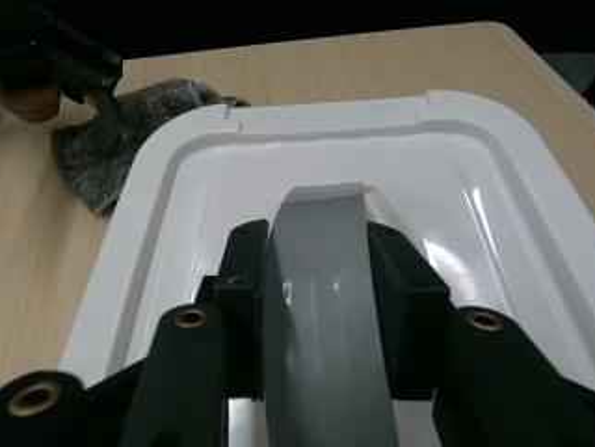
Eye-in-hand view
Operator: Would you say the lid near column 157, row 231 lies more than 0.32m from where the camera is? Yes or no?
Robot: No
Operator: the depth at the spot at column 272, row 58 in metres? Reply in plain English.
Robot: Depth: 0.482m.
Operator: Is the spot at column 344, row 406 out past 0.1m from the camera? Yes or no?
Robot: No
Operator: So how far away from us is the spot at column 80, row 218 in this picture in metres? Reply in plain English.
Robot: The camera is 0.328m from the spot at column 80, row 218.
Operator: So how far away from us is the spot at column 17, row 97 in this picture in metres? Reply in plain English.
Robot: I'd say 0.303m.
